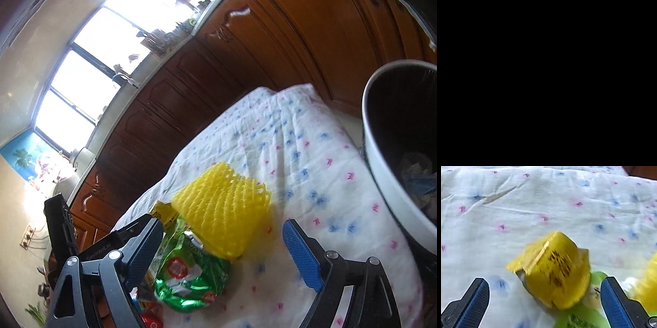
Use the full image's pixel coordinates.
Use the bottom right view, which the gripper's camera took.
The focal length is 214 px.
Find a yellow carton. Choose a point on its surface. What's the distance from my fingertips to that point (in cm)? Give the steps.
Where the fingertips would meet: at (542, 281), depth ~ 13.1 cm
Yellow carton: at (553, 269), depth ~ 13.4 cm
Ahead = object depth - fingertip depth = 13.4 - 13.1 = 0.3 cm
Right of the fingertips ~ 0.7 cm
Down from the fingertips ~ -0.7 cm
Straight-line distance = sqrt(ahead**2 + right**2 + down**2) = sqrt(0.3**2 + 0.7**2 + (-0.7)**2) = 1.0 cm
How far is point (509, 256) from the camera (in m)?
0.18
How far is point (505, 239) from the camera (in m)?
0.19
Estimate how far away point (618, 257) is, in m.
0.20
